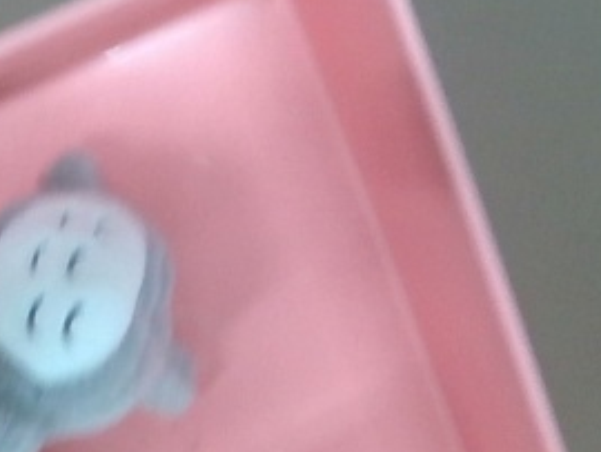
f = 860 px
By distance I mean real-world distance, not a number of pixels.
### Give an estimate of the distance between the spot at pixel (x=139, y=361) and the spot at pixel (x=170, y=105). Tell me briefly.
~105mm

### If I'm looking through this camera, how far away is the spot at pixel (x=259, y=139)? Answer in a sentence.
That's 341mm.

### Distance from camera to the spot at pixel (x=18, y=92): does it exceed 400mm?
no

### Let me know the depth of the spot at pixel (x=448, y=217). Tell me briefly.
Depth: 276mm.

